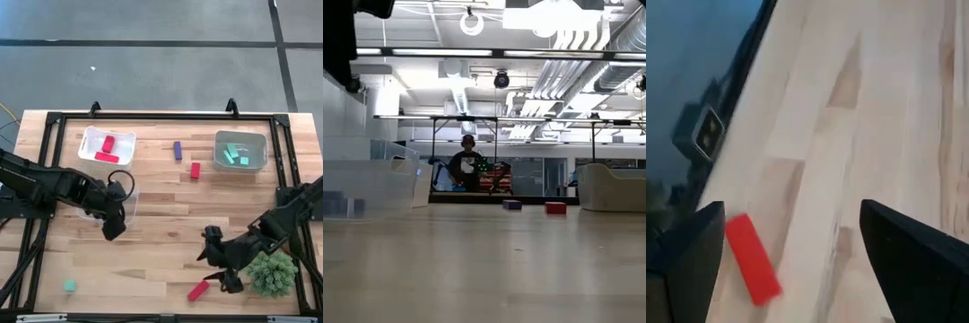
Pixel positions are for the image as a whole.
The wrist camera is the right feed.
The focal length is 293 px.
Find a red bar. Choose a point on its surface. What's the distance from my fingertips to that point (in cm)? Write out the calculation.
Where the fingertips would meet: pixel (796, 212), depth ≈ 10.9 cm
Red bar: pixel (751, 258), depth ≈ 25.3 cm
Ahead = object depth - fingertip depth = 25.3 - 10.9 = 14.4 cm
Right of the fingertips ≈ -2.6 cm
Down from the fingertips ≈ 6.5 cm
Distance = √(ahead² + right² + down²) = √(14.4² + (-2.6)² + 6.5²) = 16.0 cm
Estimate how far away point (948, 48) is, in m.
0.324
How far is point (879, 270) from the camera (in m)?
0.091
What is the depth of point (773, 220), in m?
0.273
